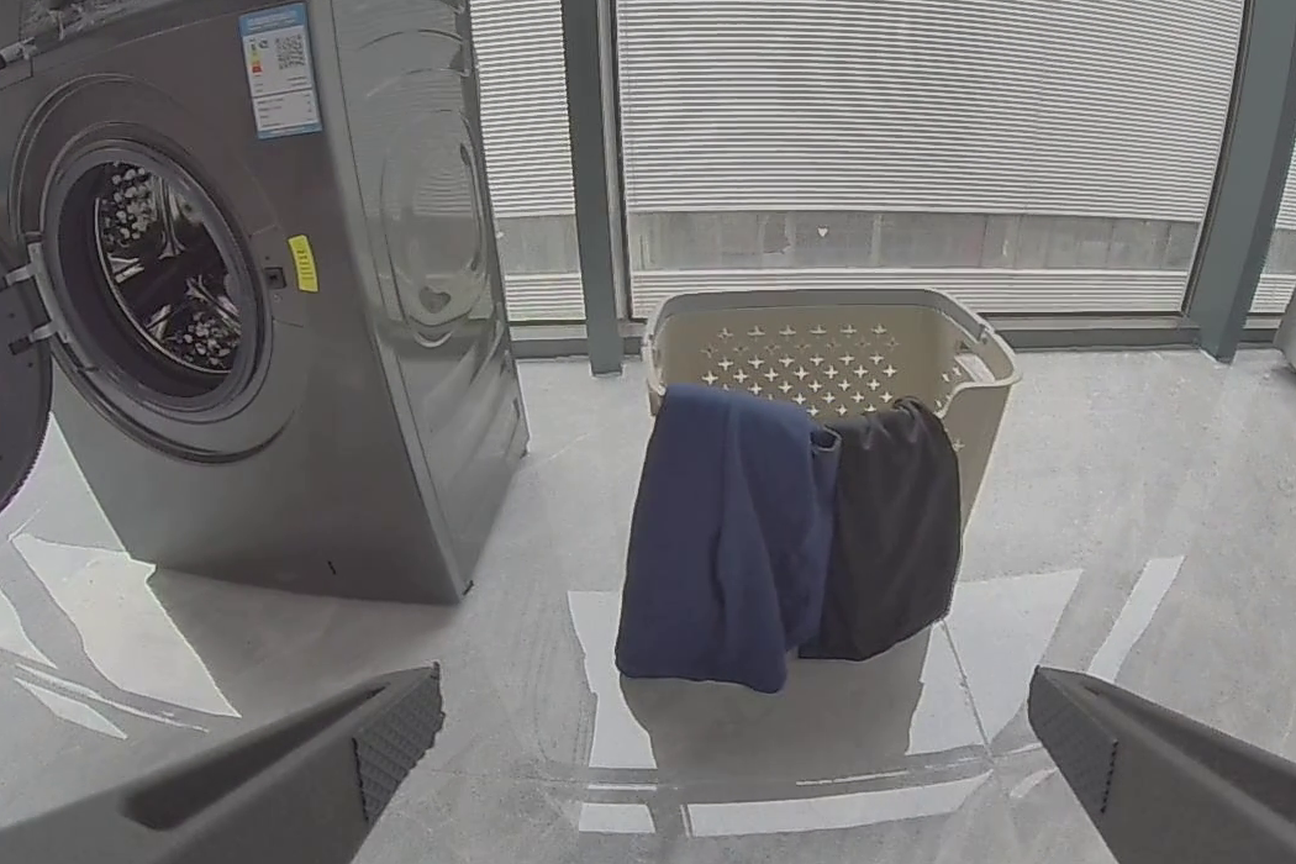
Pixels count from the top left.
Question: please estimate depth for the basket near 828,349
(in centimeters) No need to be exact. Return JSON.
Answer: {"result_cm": 83}

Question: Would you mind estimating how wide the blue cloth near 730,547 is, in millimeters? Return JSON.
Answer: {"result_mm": 190}

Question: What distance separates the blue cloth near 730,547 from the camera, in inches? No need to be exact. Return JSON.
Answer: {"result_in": 23}

